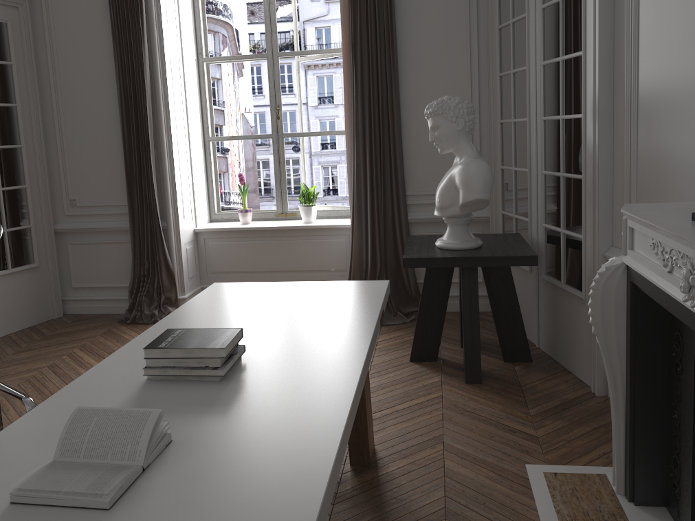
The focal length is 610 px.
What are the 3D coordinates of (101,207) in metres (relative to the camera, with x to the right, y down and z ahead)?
(-2.14, -0.46, 5.25)

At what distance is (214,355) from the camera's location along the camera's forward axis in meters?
1.86

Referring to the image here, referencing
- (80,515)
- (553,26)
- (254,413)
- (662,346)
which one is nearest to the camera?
(80,515)

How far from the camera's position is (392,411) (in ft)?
10.8

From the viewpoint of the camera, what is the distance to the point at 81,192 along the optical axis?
207 inches

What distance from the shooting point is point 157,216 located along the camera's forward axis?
5093mm

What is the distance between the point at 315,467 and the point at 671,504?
64.2 inches

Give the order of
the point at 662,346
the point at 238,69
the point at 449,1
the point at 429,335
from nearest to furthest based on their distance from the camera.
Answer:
the point at 662,346 → the point at 429,335 → the point at 449,1 → the point at 238,69

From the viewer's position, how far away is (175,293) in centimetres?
517

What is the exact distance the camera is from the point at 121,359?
6.90 feet

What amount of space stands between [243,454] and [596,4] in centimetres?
273

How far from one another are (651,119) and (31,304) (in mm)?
4808

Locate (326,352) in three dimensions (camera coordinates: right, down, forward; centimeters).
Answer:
(-7, 31, 206)

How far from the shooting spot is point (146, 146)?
4.96m

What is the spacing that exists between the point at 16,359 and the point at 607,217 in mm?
4000

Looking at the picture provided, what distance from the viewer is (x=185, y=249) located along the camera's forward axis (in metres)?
5.31

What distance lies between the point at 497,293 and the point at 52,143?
395 cm

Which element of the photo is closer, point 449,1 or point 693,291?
point 693,291

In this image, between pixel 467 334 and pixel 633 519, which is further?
pixel 467 334

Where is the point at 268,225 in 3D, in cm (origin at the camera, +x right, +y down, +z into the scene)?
(-71, -32, 547)

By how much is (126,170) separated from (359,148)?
6.44 feet

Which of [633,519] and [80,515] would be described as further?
[633,519]

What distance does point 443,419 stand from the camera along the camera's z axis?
3.27m
